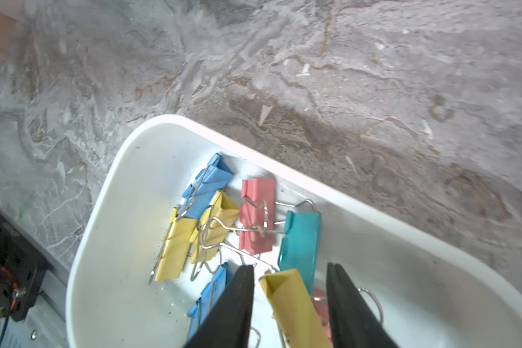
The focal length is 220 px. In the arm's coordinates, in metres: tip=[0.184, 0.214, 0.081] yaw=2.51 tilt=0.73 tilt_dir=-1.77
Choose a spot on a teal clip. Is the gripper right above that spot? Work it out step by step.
Teal clip: at (301, 243)
Going straight down, the gripper lands at: (293, 275)
Gap right in the image ≈ -0.014 m, ignoring height (the point only appears right of the landing spot because of the viewpoint)
Gap up in the image ≈ 0.004 m
Image right, in the arm's axes = (cos(yaw), sin(yaw)) = (cos(2.51), sin(2.51)) = (-0.807, 0.590)
Image up, in the arm's axes = (-sin(yaw), cos(yaw)) = (-0.590, -0.807)
Move = gap right × image right + gap up × image up = -0.014 × (-0.807, 0.590) + 0.004 × (-0.590, -0.807) = (0.009, -0.011) m
New position = tip + move = (0.184, 0.214) + (0.009, -0.011) = (0.193, 0.203) m
Length of the move = √(0.009² + (-0.011)²) = 0.014 m
Lined up (within 0.02 m)? 0.014 < 0.02, so yes
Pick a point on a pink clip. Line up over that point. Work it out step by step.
Pink clip: at (257, 212)
Going straight down, the gripper lands at: (293, 275)
Gap right in the image ≈ -0.045 m
Gap up in the image ≈ 0.021 m
Image right, in the arm's axes = (cos(yaw), sin(yaw)) = (cos(2.51), sin(2.51)) = (-0.807, 0.590)
Image up, in the arm's axes = (-sin(yaw), cos(yaw)) = (-0.590, -0.807)
Move = gap right × image right + gap up × image up = -0.045 × (-0.807, 0.590) + 0.021 × (-0.590, -0.807) = (0.024, -0.043) m
New position = tip + move = (0.184, 0.214) + (0.024, -0.043) = (0.208, 0.171) m
Length of the move = √(0.024² + (-0.043)²) = 0.049 m
Lined up before moving (within 0.02 m)? 0.049 ≥ 0.02, so no
